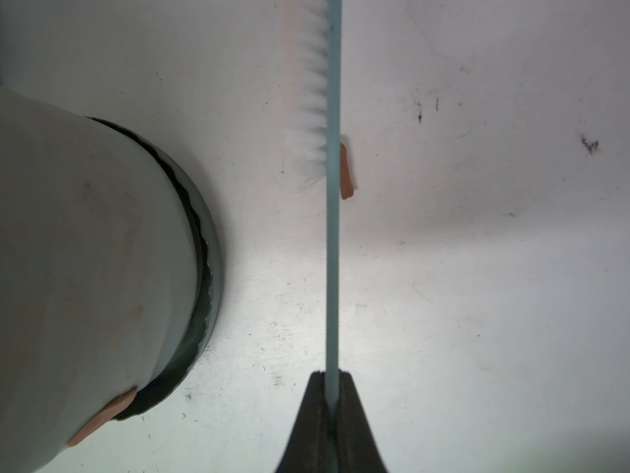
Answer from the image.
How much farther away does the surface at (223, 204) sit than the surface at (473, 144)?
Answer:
3.3 cm
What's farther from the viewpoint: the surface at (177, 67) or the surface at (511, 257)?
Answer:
the surface at (177, 67)
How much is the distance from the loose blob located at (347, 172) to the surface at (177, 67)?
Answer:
15.1 cm
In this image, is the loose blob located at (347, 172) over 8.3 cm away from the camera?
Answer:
yes
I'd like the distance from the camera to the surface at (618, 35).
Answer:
15.7 cm
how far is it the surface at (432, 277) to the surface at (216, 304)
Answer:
16.2 cm
